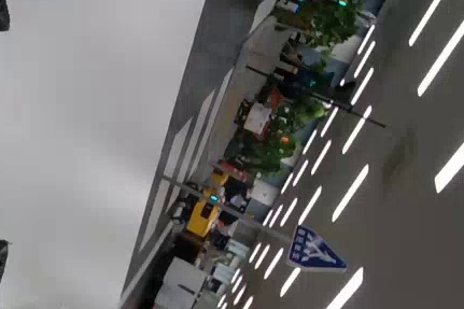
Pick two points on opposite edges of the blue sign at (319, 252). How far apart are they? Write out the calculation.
Actual span ≈ 48.0 cm
Endpoints: (292, 243), (344, 260)
Span in the image = √((344 - 292)² + (260 - 243)²) = 55 px
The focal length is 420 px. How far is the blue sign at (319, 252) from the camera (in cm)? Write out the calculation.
Depth = focal length × actual span / span in the image = 420 × 48.0 / 55 = 366.5 cm
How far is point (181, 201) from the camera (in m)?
7.730
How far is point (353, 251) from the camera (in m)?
5.808
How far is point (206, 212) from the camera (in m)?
7.659
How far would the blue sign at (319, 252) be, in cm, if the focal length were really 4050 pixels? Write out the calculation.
Depth = focal length × actual span / span in the image = 4050 × 48.0 / 55 = 3534.5 cm
